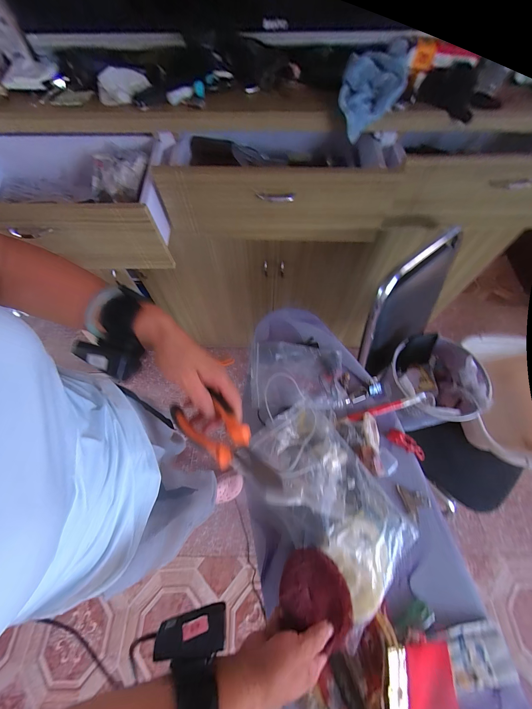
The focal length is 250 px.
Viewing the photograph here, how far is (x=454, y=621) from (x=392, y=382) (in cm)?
40.6

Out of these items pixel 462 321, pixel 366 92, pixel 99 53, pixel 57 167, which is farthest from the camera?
pixel 462 321

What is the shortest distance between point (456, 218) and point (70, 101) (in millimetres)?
882

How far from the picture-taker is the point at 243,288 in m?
0.95

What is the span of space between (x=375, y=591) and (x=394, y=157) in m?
0.83

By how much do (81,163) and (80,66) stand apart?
0.17 metres

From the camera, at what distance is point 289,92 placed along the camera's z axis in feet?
1.74

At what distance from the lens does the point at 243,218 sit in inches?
22.33

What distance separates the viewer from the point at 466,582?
0.35m

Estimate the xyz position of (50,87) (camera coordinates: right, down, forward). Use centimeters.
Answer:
(-43.9, -54.6, 51.1)

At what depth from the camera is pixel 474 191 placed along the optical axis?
54.4 centimetres

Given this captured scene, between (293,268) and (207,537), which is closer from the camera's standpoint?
(293,268)

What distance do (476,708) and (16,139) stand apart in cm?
125.5

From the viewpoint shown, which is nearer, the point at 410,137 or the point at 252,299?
the point at 410,137

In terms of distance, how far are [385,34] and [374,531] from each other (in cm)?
85.7

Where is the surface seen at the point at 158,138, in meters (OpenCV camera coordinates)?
(-0.237, -0.477, 0.552)

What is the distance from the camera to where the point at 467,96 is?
520 millimetres

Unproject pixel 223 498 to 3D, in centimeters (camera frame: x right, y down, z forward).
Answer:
(-16.8, 56.8, 99.1)

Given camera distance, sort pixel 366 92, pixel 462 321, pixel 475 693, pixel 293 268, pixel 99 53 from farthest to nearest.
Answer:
pixel 462 321 → pixel 293 268 → pixel 99 53 → pixel 366 92 → pixel 475 693

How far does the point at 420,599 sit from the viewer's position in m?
0.35

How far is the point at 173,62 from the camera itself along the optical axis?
1.740 feet

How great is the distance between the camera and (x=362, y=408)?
469 mm

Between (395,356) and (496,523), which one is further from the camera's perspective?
(496,523)
